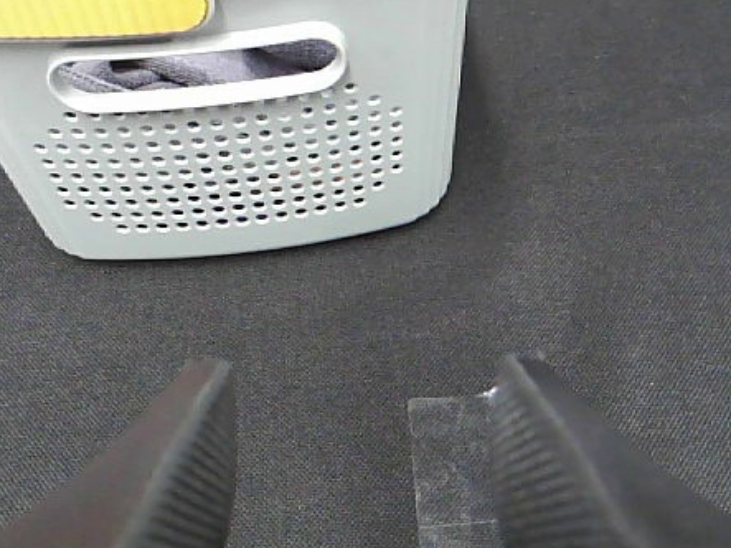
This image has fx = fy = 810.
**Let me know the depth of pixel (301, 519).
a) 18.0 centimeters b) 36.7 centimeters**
b

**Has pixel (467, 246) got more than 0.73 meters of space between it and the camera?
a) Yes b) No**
b

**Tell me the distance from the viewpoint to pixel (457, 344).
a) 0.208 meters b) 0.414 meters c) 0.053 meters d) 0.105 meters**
b

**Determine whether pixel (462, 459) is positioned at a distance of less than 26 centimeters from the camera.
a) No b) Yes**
a

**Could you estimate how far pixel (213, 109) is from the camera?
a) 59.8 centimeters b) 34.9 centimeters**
b

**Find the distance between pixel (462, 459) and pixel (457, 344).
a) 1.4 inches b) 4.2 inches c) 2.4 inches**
c

